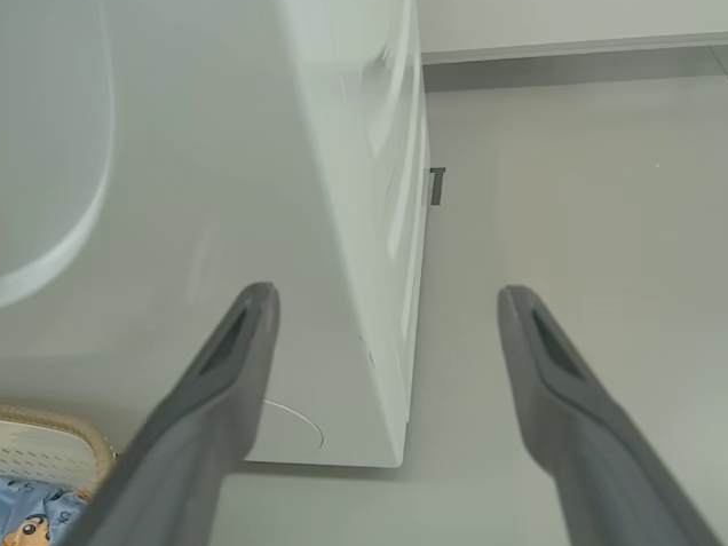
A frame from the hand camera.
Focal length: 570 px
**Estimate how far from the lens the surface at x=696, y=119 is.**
Estimated at 73.9 centimetres.

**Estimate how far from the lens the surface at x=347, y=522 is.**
Estimated at 43.9 centimetres.

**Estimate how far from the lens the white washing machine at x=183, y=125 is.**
Estimated at 22.7 centimetres.

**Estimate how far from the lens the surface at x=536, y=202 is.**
Estimated at 66.9 centimetres.

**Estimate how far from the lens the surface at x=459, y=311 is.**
Estimated at 56.7 centimetres.

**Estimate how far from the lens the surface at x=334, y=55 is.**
Estimated at 25.2 centimetres.

